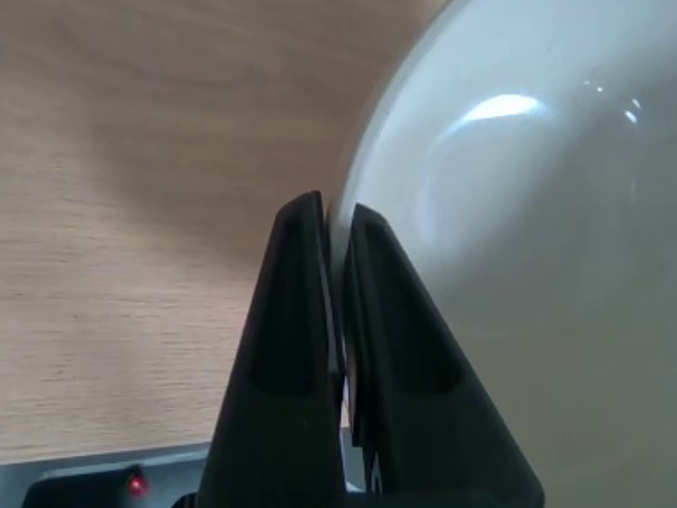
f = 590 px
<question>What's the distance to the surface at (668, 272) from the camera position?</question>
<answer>Estimated at 18.6 cm.</answer>
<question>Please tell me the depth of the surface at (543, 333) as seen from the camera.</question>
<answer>Roughly 18.7 cm.</answer>
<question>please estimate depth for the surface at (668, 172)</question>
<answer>That's 18.1 cm.</answer>
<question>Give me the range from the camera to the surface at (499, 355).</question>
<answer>18.2 cm, roughly.</answer>
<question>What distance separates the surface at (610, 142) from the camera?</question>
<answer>17.9 cm, roughly.</answer>
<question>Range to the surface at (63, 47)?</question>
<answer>Estimated at 17.6 cm.</answer>
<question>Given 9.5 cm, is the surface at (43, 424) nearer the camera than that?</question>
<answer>No</answer>
